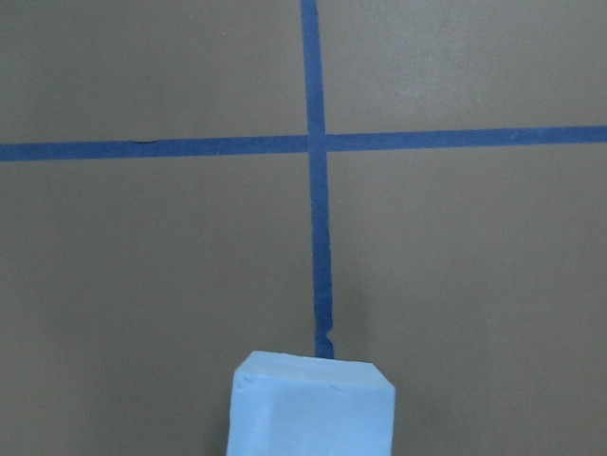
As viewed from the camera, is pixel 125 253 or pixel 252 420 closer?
pixel 252 420

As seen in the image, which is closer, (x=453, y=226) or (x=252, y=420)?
(x=252, y=420)

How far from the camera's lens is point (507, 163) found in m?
0.237

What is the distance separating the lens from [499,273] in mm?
229

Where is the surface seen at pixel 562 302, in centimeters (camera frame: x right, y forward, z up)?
(13.5, 22.7, -4.0)

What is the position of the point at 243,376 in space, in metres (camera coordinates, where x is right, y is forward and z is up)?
(-0.022, 0.162, -0.056)

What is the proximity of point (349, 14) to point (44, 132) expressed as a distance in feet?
0.599

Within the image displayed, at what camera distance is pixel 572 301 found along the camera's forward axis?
22.7 centimetres

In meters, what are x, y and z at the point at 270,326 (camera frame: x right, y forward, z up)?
(-0.017, 0.225, -0.051)

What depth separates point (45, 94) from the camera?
243 millimetres

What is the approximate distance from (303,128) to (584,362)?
0.190 m

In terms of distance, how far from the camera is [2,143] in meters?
0.238

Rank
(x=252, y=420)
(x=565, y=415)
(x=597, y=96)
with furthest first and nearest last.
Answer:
(x=597, y=96), (x=565, y=415), (x=252, y=420)

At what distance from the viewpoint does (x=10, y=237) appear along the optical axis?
0.758 feet

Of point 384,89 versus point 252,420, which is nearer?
point 252,420

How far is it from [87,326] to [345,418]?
144 millimetres

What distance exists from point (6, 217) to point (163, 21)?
0.138m

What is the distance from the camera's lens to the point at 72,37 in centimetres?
24.8

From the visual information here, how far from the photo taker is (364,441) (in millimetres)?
157

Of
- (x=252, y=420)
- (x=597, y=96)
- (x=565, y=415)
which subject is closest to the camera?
(x=252, y=420)

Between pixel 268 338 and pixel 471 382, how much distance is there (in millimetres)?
105

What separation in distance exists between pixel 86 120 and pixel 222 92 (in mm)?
76

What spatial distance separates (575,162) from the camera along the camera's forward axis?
0.779 ft
